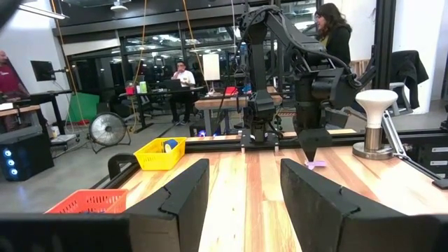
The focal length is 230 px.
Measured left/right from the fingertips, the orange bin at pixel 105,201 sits 24.5 centimeters left.
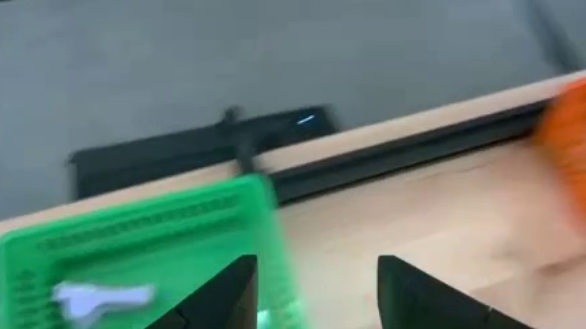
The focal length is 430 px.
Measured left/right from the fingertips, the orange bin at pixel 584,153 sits 19.2 centimeters right.
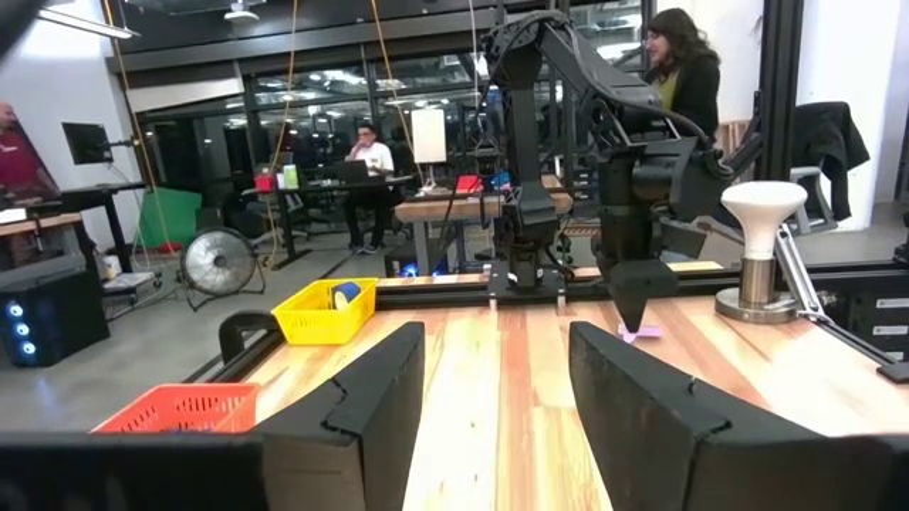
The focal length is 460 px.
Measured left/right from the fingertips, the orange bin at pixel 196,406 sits 26.3 centimeters left.
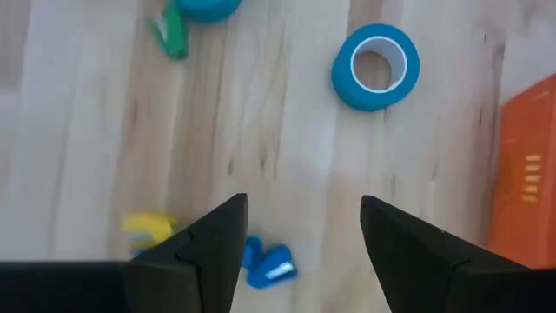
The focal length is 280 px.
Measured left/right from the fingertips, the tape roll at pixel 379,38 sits 6.4 centimeters right.
